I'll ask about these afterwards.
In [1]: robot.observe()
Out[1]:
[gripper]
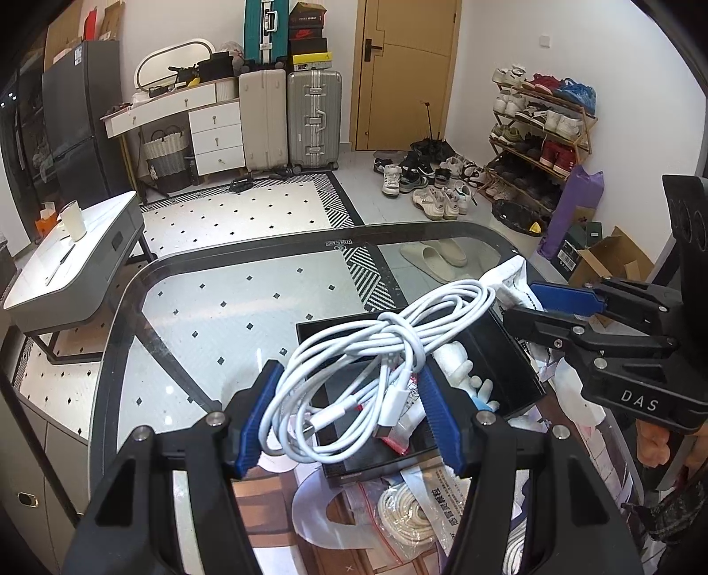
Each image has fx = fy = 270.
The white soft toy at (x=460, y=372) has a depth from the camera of 22.2 cm.
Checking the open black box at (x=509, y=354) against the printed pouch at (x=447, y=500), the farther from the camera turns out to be the open black box.
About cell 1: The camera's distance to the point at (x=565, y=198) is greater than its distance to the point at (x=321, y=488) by 83.8 cm.
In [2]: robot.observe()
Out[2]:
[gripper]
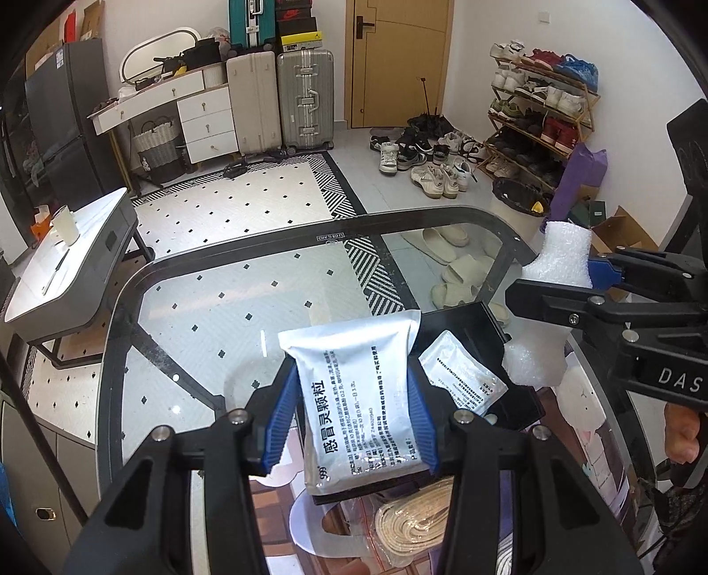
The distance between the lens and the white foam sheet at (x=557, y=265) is 10.6 cm.
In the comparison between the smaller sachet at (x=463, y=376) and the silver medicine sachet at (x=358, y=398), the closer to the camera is the silver medicine sachet.
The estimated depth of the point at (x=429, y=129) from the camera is 183.9 cm.
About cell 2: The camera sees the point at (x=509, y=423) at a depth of 19.2 cm.
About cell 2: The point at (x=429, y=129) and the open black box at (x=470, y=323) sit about 215.5 cm from each other.
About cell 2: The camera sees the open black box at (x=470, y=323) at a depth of 23.8 cm.
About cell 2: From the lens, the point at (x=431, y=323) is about 22.7 cm away.
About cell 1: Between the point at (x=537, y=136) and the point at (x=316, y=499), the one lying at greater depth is the point at (x=537, y=136).
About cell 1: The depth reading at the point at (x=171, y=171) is 146.2 cm.
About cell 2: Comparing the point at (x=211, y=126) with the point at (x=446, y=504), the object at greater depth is the point at (x=211, y=126).
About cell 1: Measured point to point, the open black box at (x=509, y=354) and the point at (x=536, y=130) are 176.6 cm apart.
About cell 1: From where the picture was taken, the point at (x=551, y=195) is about 119.3 cm away.
